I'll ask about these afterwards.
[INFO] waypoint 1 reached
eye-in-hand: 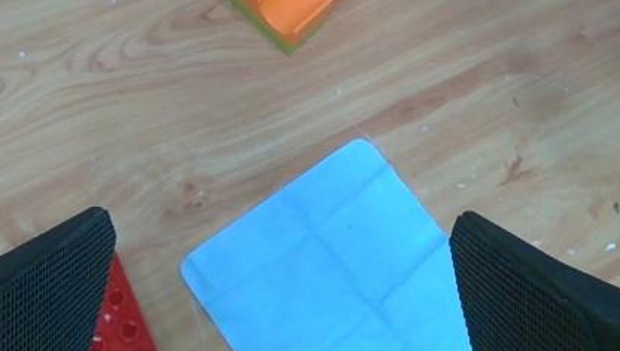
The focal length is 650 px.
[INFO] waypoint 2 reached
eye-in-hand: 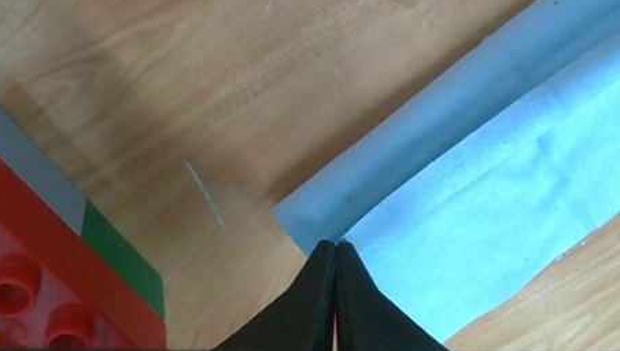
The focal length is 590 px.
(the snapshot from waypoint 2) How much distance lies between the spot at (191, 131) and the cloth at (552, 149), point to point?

11.0 centimeters

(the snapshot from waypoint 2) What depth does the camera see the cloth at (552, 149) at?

18.2 centimeters

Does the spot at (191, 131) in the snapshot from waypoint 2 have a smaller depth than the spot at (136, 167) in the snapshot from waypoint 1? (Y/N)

Y

